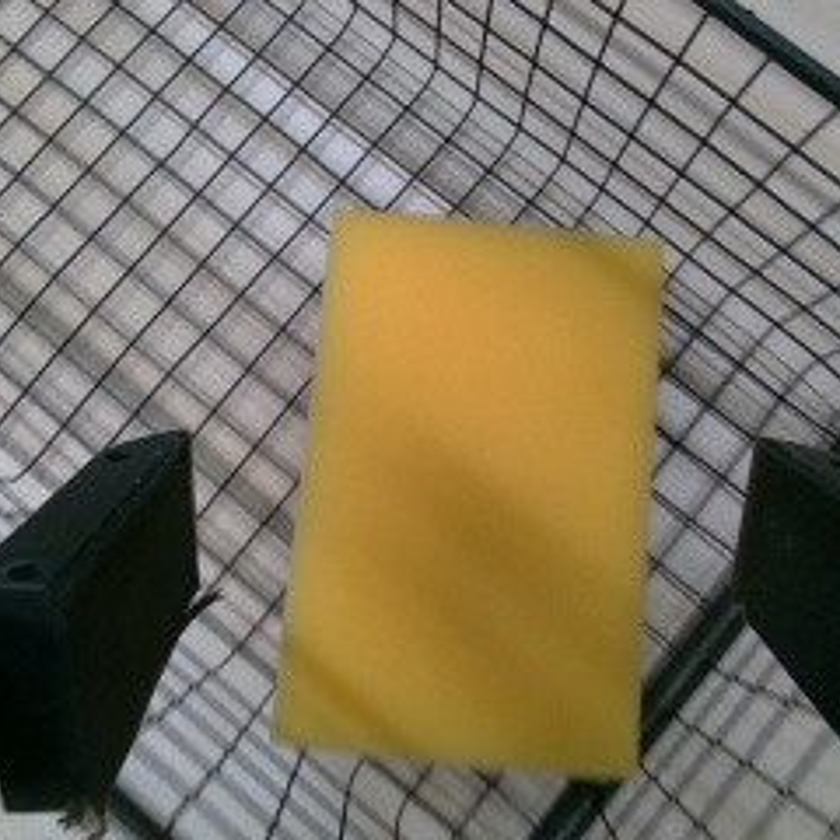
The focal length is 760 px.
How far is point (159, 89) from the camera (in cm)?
19.7
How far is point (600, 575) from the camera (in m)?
0.147
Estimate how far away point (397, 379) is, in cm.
15.3
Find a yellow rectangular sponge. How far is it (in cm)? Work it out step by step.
Position in the image: (460, 652)
Endpoints: (452, 761), (506, 228)
Span in pixels = sqrt((506 - 452)**2 + (761 - 228)**2) = 536 px
Actual span ~ 10.5 cm
Distance = focal length * actual span / span in pixels = 760 * 10.5 / 536 = 14.9 cm
